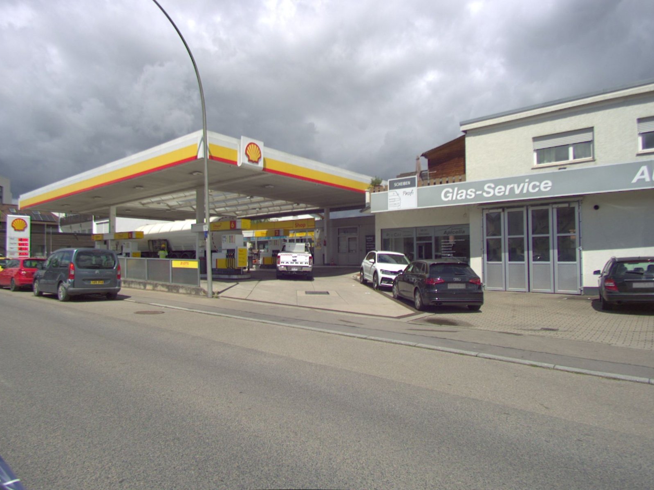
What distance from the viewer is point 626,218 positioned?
50.0 feet

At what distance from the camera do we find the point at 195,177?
19.4 metres

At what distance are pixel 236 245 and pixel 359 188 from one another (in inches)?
316

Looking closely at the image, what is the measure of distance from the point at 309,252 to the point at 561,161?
458 inches

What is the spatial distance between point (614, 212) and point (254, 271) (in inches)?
805

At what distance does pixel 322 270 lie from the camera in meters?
29.4

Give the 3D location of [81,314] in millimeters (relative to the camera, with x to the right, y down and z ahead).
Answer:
(-6467, 1783, 10382)

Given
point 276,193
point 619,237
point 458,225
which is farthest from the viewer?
point 276,193

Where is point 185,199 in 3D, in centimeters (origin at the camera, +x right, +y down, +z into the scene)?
(-955, -302, 2697)

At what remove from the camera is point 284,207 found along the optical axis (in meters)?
31.1

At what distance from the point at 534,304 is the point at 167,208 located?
27.6m

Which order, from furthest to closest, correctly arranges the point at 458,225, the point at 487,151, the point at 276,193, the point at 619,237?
the point at 276,193, the point at 458,225, the point at 487,151, the point at 619,237

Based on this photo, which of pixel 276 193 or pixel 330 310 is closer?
pixel 330 310

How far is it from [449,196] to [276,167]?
7696 mm

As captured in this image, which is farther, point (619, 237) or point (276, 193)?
point (276, 193)

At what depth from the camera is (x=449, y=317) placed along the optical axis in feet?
34.7

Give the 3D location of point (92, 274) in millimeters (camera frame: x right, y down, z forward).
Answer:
(-7790, 949, 13105)

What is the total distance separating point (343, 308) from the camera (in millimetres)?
12039

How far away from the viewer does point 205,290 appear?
47.9ft

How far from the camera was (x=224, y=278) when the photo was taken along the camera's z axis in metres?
19.9

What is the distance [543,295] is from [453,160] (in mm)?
7030

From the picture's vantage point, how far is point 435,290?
11.2m

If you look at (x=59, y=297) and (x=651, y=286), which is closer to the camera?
(x=651, y=286)
